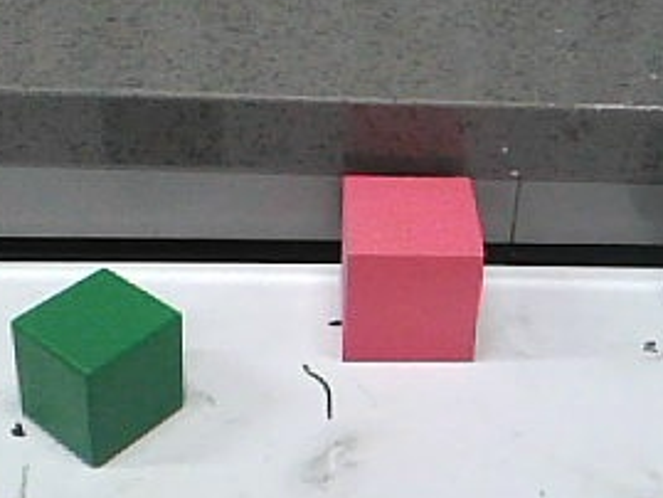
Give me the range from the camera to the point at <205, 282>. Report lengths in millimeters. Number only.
587
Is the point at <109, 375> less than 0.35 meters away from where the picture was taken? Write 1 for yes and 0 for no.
0
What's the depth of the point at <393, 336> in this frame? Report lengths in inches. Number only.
21.1
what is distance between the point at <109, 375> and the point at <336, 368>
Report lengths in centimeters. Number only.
10.9
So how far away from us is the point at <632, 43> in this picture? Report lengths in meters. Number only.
0.600
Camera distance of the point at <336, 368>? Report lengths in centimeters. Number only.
54.2
